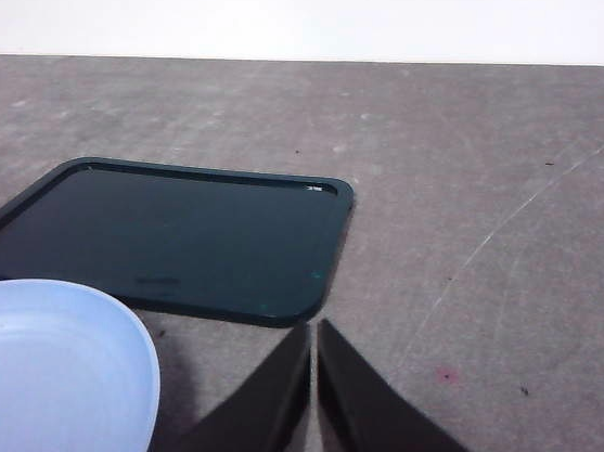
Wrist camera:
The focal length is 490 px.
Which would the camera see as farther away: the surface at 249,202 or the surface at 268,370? surface at 249,202
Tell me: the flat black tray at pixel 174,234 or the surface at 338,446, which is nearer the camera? surface at 338,446
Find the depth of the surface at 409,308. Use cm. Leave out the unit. 29.3
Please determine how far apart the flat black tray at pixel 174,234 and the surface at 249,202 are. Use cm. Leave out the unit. 6.6
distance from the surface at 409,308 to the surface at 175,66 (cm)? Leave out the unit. 56.4
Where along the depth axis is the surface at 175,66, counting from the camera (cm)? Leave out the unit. 71.4
